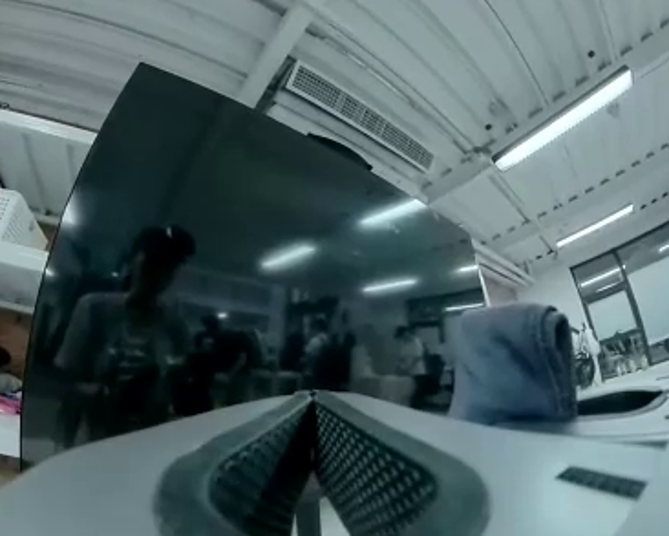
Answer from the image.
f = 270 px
1. Is point (375, 37) nearer to the point the photo was taken from than point (505, 198)? Reply YES or NO.
YES
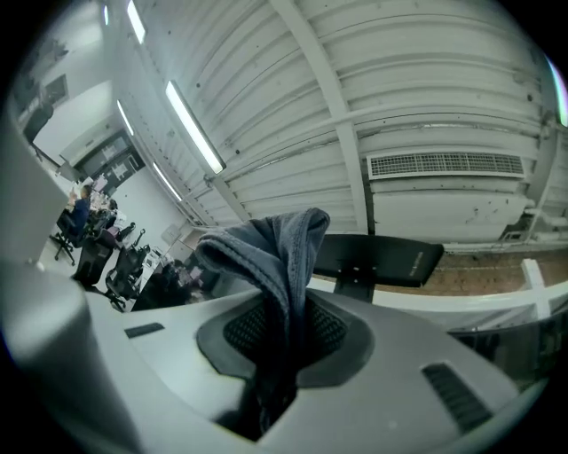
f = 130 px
2. Is point (309, 176) nearer to the point the photo was taken from than point (220, 214)? Reply YES or NO.
YES
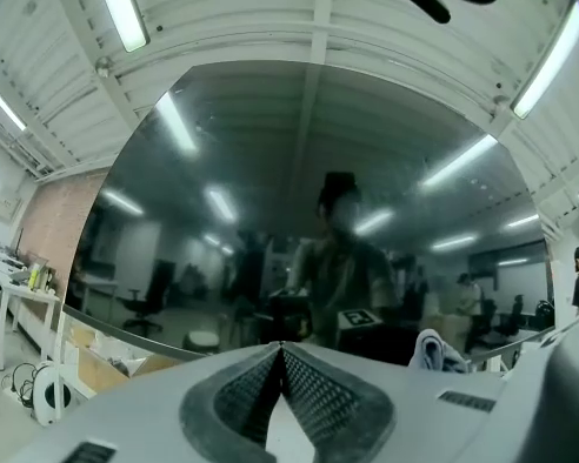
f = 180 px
3. Is point (305, 371) nearer to the point the photo was taken from than point (190, 383)? Reply YES or NO.
NO
